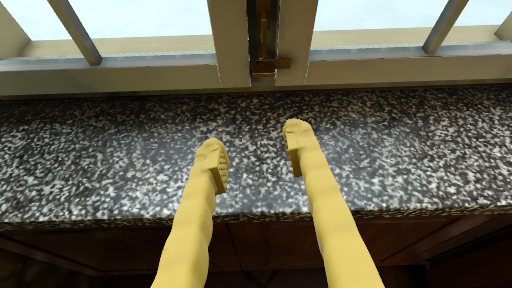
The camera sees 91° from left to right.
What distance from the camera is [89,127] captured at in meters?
0.466

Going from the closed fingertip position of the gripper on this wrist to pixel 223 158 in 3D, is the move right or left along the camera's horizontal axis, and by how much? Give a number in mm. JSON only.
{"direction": "left", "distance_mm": 21}

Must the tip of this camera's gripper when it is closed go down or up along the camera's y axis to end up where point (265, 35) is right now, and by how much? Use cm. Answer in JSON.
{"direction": "up", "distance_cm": 14.5}

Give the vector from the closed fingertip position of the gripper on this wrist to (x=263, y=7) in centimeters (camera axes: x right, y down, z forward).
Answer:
(1.0, -17.9, 15.7)

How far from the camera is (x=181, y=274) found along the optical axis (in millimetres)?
77

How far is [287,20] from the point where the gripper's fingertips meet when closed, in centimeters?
25.8

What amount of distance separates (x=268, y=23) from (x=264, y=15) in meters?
0.027

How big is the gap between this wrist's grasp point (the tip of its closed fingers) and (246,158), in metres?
0.248

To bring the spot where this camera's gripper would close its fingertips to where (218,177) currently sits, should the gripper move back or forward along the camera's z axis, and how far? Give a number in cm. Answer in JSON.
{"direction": "back", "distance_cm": 3.3}

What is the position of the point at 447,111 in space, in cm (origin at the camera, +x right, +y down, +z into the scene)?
(35.5, -6.0, 47.2)

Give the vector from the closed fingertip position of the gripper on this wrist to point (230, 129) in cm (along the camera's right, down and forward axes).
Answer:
(-4.5, -2.8, 28.4)

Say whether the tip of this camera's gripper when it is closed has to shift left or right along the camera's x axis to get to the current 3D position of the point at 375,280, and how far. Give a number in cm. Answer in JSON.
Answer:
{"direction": "right", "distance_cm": 2.9}

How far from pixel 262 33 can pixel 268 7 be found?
0.034m

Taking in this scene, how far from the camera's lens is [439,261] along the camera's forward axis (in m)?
0.689

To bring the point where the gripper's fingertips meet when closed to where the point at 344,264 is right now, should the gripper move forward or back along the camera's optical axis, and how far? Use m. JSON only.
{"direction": "back", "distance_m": 0.108}

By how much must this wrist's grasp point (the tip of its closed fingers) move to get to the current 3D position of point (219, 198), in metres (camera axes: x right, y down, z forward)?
(-0.054, 0.079, 0.206)

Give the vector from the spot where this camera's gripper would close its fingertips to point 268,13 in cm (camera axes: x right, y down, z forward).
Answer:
(1.7, -17.5, 16.4)

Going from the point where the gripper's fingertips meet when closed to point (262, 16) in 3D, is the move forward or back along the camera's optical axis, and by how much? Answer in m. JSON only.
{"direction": "forward", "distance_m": 0.148}

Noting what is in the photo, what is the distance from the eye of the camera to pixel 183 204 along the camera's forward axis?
0.113 m

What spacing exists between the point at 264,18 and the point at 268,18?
0.027 meters
